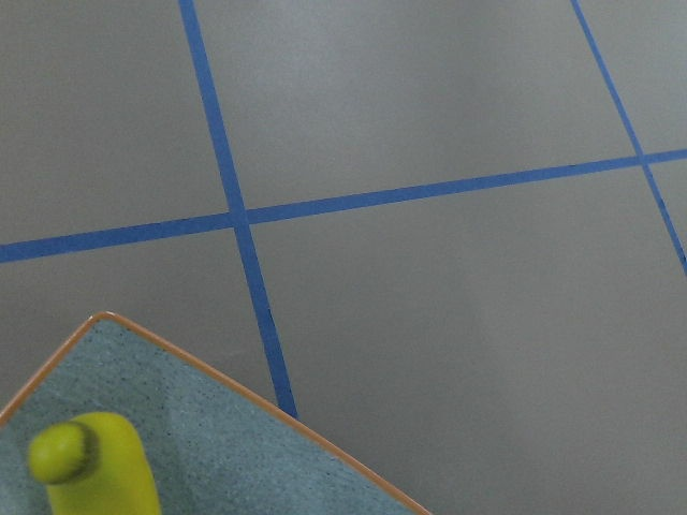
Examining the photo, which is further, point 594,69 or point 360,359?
point 594,69

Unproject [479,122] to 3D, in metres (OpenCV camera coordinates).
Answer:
(0.113, -0.114, 0.415)

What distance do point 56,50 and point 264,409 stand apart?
0.25 metres

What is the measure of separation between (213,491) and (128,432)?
0.181ft

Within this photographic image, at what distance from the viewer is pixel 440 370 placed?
339 millimetres

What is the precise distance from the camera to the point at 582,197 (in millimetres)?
437

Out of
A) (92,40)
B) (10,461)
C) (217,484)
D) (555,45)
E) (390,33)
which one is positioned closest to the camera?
(10,461)

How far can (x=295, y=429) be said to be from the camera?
0.24m

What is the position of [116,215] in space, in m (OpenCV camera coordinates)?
(-0.131, -0.026, 0.288)

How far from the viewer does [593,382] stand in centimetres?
38.6

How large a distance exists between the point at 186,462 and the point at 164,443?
0.52 inches

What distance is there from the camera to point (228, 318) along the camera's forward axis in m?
0.30

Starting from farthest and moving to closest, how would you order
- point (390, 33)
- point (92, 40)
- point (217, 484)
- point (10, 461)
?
point (390, 33) → point (92, 40) → point (217, 484) → point (10, 461)

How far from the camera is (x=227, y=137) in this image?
0.33 meters

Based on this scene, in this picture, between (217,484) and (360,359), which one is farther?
(360,359)

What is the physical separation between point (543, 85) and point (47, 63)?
1.305 feet

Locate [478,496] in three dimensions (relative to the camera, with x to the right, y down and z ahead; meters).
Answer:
(0.088, 0.155, 0.325)

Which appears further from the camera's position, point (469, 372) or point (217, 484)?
point (469, 372)

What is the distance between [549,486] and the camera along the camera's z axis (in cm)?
34.7

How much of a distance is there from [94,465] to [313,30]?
32.3 cm

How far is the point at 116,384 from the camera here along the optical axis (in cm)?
21.7

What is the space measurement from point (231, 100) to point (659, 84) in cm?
46.5

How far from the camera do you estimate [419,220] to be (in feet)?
1.20
